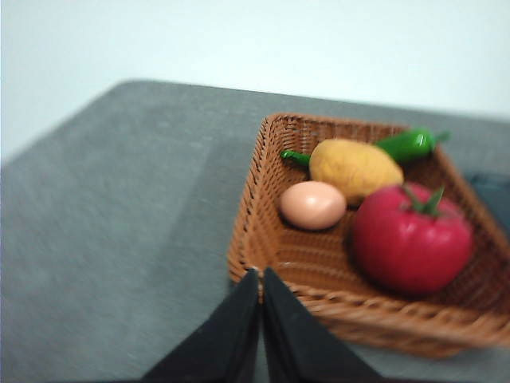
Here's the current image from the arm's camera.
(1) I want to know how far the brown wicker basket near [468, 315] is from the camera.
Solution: 19.9 cm
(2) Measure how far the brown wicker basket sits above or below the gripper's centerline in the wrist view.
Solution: 6.2 cm down
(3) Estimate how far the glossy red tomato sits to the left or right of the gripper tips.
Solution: 10.0 cm to the right
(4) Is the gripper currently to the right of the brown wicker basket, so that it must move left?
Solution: no
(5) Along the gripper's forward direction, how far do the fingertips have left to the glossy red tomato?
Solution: 10.6 cm
